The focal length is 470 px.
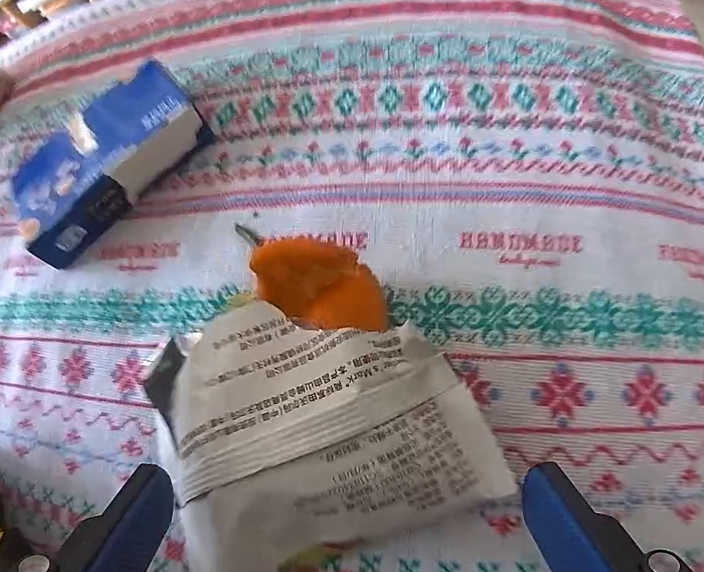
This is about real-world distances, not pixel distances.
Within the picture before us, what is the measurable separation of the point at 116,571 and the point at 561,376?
0.401 feet

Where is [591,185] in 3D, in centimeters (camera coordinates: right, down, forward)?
(8.3, -3.7, 14.5)

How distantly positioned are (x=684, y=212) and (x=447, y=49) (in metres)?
0.117

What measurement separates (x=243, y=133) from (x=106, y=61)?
5.41 inches

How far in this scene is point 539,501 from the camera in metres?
0.092

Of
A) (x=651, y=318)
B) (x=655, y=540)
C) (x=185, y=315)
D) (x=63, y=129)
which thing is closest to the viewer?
(x=655, y=540)

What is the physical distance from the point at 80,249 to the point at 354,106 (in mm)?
126

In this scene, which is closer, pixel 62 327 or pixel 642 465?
pixel 642 465

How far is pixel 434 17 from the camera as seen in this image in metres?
0.193

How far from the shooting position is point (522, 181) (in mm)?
149

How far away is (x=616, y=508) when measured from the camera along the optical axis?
0.104m

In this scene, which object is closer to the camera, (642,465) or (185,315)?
(642,465)

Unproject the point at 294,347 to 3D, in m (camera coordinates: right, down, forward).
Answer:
(-0.014, 0.015, 0.113)

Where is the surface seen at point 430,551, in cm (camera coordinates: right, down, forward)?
(2.1, 7.0, 10.9)

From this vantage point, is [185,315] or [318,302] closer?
[318,302]

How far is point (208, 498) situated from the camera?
0.343ft

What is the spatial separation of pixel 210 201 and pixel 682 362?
17.3 cm

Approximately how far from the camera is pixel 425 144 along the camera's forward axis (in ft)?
0.534

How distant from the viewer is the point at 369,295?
12.5 cm

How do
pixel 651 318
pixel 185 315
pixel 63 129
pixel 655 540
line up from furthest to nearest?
pixel 63 129
pixel 185 315
pixel 651 318
pixel 655 540

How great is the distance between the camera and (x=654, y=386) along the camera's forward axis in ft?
0.380

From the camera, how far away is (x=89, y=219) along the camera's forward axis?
16.6 cm

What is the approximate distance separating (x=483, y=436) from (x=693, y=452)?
7.2cm
